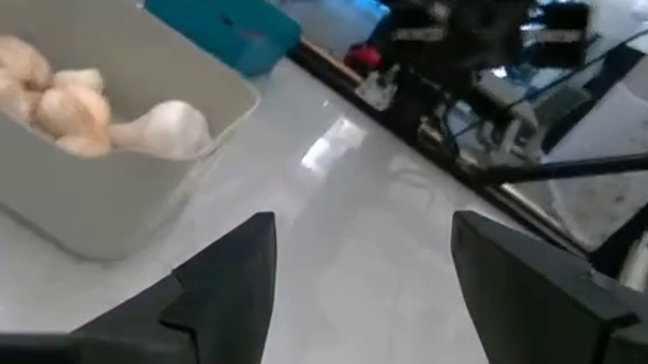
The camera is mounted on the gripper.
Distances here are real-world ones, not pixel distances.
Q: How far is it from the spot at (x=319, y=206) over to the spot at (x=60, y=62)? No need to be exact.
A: 23 cm
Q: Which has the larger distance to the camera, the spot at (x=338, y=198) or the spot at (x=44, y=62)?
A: the spot at (x=338, y=198)
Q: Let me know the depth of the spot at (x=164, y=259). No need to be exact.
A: 28 cm
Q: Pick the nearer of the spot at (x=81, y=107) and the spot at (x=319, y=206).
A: the spot at (x=81, y=107)
